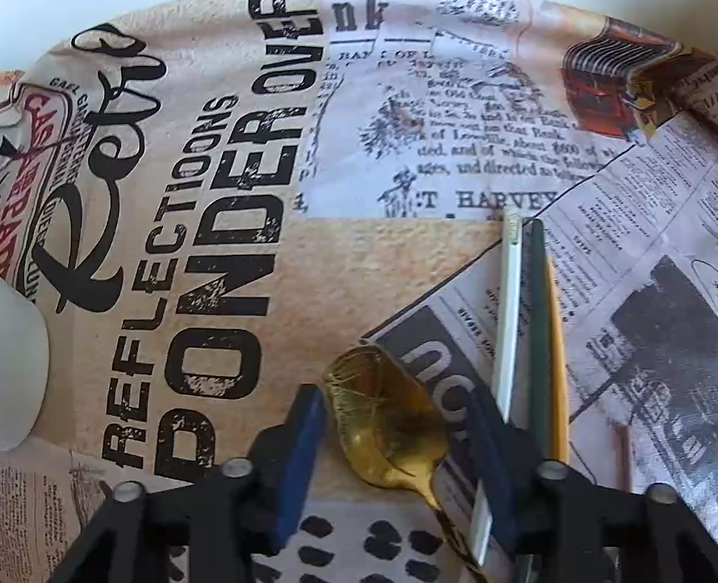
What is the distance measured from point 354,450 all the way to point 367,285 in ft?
0.199

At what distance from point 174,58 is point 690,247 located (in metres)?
0.351

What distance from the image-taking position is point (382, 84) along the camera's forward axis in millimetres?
202

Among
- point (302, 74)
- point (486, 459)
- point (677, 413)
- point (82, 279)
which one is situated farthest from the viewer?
point (302, 74)

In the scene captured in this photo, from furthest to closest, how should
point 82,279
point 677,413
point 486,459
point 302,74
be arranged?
1. point 302,74
2. point 82,279
3. point 677,413
4. point 486,459

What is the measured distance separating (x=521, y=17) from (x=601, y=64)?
8.7cm

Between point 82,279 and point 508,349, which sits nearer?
point 508,349

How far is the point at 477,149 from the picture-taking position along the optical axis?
17.1 centimetres

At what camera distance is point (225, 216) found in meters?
0.164

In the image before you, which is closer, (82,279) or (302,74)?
(82,279)

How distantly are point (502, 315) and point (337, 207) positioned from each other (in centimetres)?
8.1

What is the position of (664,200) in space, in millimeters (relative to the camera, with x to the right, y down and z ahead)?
(162, -51, 154)

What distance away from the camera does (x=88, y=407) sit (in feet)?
0.422

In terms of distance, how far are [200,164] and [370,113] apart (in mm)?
93

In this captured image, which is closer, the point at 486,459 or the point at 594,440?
the point at 486,459

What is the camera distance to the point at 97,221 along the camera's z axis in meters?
0.174

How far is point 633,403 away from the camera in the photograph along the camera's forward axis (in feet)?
0.365

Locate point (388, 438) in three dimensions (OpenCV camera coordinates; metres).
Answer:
(0.008, 0.045, 0.111)

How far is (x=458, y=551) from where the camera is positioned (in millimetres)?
99

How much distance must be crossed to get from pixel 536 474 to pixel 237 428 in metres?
0.097

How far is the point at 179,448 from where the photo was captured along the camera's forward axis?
121 mm

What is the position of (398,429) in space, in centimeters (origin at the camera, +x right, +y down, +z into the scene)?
(1.1, 4.2, 11.1)

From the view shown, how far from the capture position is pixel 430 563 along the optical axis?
0.322 feet
